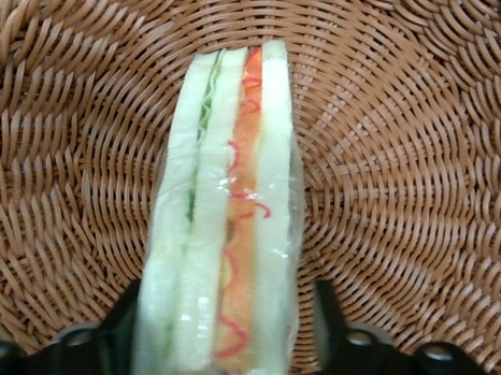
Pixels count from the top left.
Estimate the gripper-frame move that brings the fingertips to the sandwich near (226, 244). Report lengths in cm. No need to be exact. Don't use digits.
zero centimetres left, three centimetres up, two centimetres back
